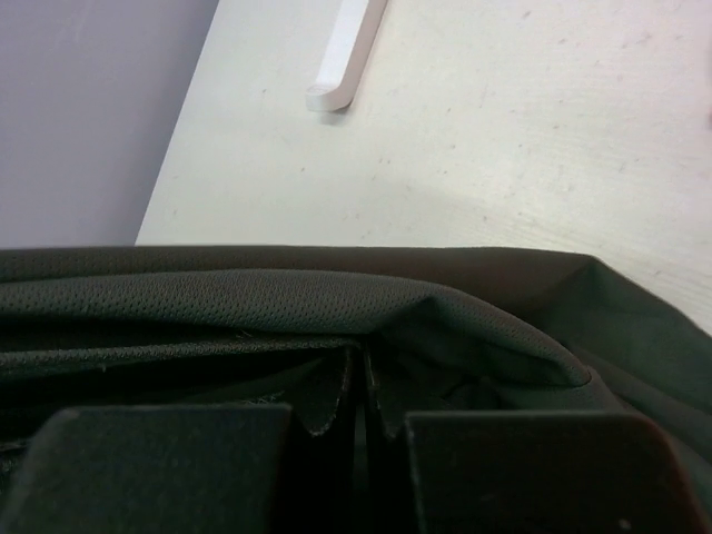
- Order the spot at [10, 135] and the t-shirt at pixel [278, 295] by distance to the camera: which is closest?
- the t-shirt at pixel [278, 295]
- Determine whether the spot at [456, 126] is positioned at a distance of less than 20 centimetres from the camera. Yes or no?
- no
- How much farther than the spot at [597, 160] is the spot at [542, 20] from the camera in centimeters? No need to be exact. Say it as you would aloud.
- four centimetres
- dist the spot at [213, 137] to the t-shirt at pixel [278, 295] in centimeters? No need to be exact. Say it as you would aloud.
- forty-five centimetres
- Give the range difference of the spot at [571, 119] relative to the spot at [689, 102]. Use centimeters. No need to be exact. Say it as you would aloud.
- four centimetres
- What's the distance from my viewpoint to the spot at [213, 137] in centimeters? No need to be exact. Say it as you would aloud.
- fifty centimetres
